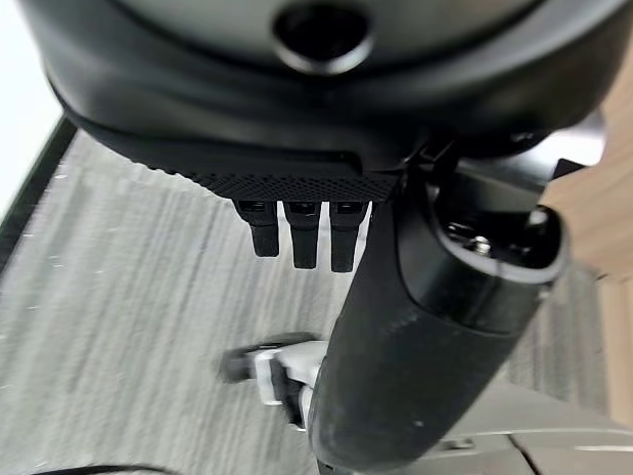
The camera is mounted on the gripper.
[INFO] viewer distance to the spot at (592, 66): 2 inches
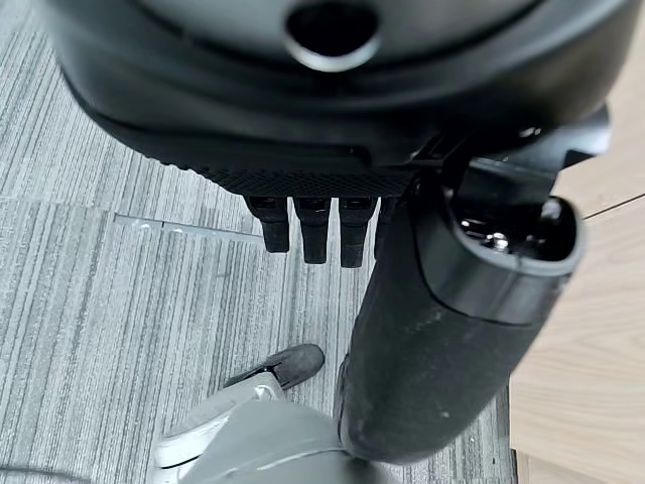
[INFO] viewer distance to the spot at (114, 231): 22 inches
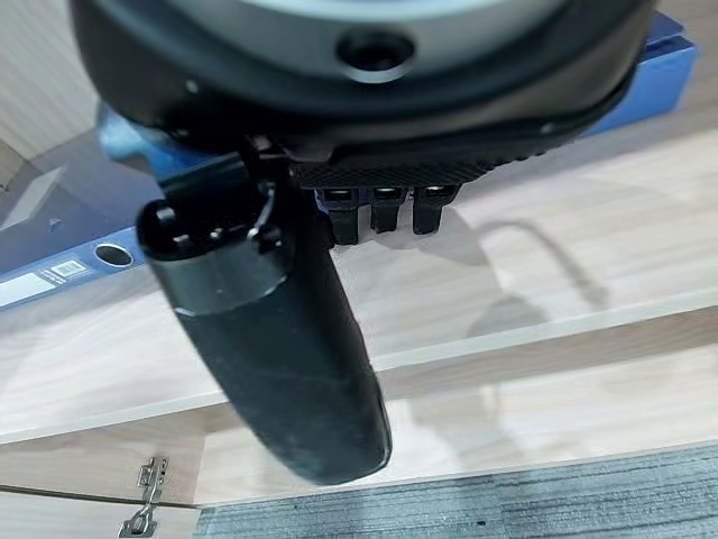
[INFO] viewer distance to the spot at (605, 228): 6 inches
